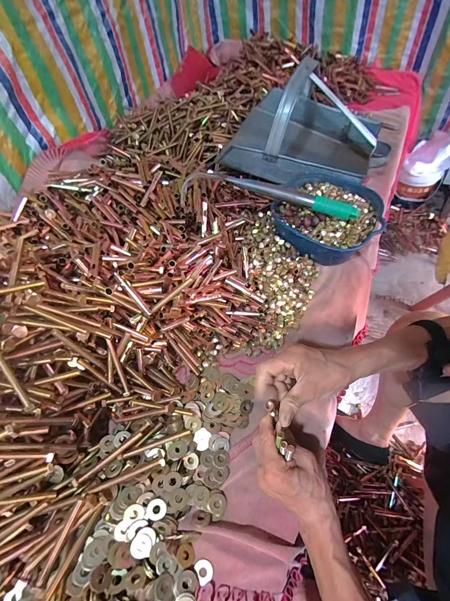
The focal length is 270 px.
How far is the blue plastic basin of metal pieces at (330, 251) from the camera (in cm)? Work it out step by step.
Opposite edges: (273, 219), (384, 219)
Real size ≈ 24.8 cm
Apparent size = 384 - 273 = 111 px
Depth = focal length × real size / apparent size = 270 × 24.8 / 111 = 60.3 cm
